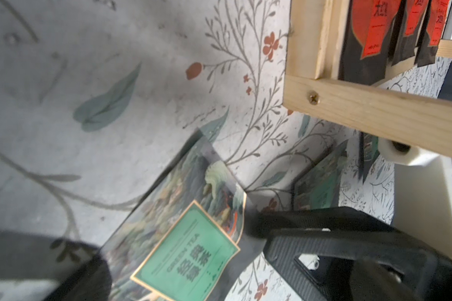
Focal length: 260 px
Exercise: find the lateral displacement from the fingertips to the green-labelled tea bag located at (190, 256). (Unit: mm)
left by 19 mm
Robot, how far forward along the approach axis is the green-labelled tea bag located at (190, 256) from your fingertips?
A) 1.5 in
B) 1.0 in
B) 1.0 in
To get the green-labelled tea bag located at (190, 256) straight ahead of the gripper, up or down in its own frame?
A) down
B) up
A) down
